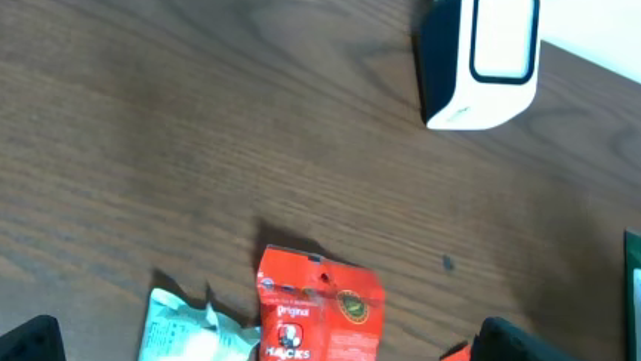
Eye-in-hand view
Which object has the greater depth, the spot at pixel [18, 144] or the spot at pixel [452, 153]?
The spot at pixel [452, 153] lies farther out.
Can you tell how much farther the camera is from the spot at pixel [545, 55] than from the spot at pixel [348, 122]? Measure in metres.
0.128 m behind.
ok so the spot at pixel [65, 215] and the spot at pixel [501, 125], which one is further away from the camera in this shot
The spot at pixel [501, 125], by depth.
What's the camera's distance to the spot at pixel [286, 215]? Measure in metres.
Approximately 0.389 m.
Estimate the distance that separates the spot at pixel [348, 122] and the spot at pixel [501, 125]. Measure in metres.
About 0.175 m, straight-line.
